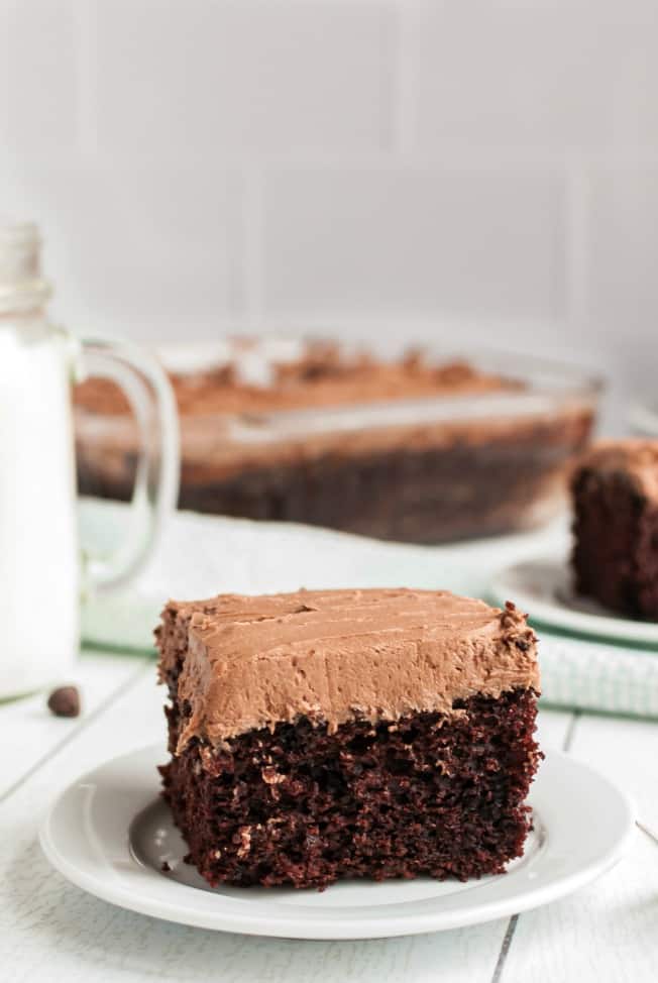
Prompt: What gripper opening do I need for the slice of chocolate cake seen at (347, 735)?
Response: 83 mm

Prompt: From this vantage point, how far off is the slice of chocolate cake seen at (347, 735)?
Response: 642 mm

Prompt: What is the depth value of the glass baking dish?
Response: 1056 mm

